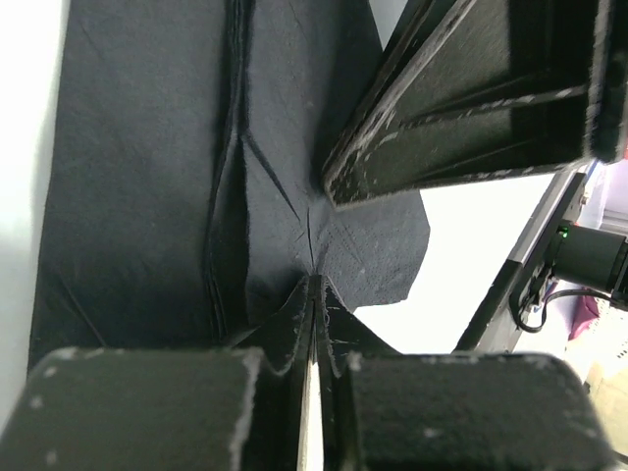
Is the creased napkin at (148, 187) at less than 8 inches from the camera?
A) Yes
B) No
A)
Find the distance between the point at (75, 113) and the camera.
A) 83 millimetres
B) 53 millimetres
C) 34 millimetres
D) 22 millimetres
A)
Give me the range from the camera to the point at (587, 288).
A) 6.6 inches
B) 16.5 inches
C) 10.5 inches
B)
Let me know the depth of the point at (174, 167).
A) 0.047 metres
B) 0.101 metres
B)
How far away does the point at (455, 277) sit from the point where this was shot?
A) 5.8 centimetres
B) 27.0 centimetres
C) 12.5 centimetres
B)
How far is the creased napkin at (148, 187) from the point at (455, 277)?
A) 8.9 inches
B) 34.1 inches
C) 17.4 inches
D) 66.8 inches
A)
